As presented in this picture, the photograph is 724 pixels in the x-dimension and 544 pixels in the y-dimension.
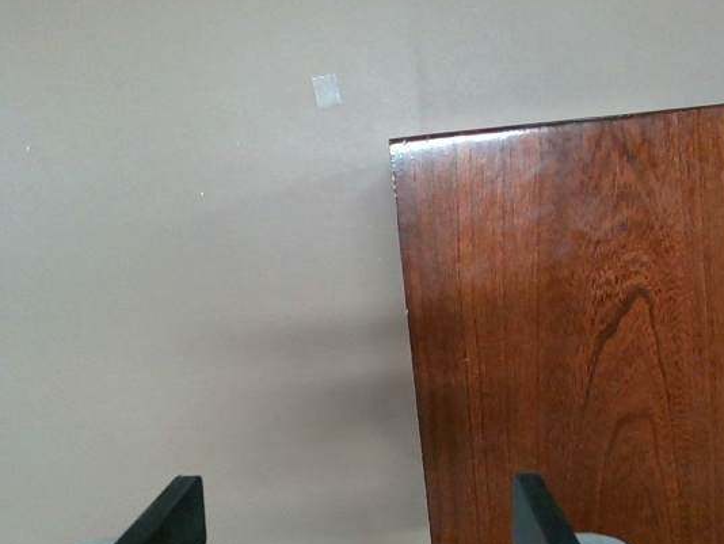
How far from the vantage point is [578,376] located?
348mm

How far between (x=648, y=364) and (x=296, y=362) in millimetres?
353

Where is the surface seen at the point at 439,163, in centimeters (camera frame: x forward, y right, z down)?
(33.5, 5.0, -6.9)

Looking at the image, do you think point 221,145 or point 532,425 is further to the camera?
point 221,145

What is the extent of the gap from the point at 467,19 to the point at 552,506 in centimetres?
49.9

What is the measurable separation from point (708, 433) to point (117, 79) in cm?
60.6

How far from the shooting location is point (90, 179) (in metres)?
0.558

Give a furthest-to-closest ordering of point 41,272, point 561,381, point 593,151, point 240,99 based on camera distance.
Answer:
point 41,272 > point 240,99 > point 561,381 > point 593,151

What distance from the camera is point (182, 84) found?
53.9 cm

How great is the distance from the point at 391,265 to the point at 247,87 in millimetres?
228

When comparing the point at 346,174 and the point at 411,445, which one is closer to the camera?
the point at 346,174

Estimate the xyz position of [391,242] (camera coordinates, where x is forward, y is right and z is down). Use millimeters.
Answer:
(549, 31, -31)

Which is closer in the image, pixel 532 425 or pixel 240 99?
pixel 532 425

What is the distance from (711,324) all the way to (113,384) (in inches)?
22.60

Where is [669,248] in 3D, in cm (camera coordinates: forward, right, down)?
(33.4, 20.2, -1.5)

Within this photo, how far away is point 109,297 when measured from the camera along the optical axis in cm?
57.4

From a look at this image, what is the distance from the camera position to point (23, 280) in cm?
57.7

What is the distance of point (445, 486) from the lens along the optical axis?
365 mm

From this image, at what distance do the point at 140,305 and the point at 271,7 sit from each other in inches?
13.08

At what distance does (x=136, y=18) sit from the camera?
1.750ft

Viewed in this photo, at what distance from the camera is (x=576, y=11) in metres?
0.509

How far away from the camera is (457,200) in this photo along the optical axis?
0.337 metres

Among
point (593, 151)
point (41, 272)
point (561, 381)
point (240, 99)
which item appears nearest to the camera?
point (593, 151)
